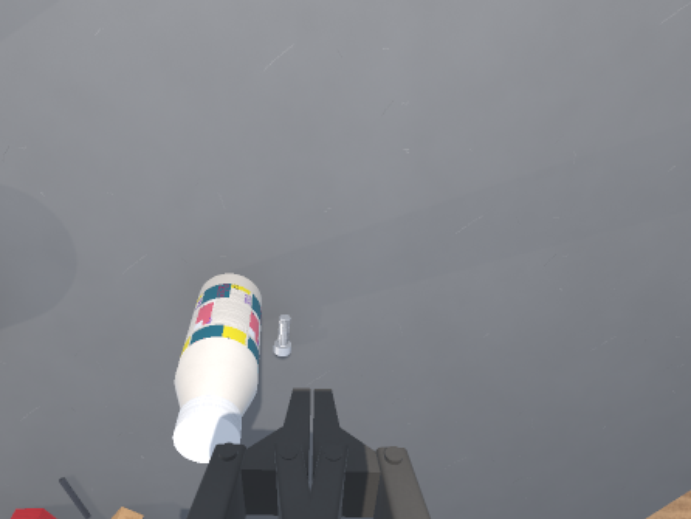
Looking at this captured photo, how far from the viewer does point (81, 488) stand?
15.04 inches

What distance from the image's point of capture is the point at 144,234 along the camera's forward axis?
0.994ft

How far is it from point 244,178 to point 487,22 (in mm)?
158

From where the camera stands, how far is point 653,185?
0.333m

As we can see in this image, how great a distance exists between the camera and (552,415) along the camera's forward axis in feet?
1.341

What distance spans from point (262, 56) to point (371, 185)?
3.74 inches

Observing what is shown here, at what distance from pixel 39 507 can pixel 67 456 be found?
2.71 inches

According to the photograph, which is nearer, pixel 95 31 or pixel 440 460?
pixel 95 31

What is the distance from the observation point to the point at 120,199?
0.292 meters

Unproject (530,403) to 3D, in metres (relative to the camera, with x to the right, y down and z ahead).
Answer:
(0.150, 0.118, 0.400)

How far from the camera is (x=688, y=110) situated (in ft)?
1.038

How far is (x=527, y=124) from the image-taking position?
0.307 meters

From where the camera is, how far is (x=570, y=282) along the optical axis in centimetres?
35.7

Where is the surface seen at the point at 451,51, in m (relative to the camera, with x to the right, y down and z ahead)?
(0.057, -0.112, 0.285)

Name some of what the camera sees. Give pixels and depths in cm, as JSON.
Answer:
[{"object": "bolt", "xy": [282, 336], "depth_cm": 33.5}, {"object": "bottle", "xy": [217, 366], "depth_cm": 23.3}]

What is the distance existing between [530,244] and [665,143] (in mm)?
96
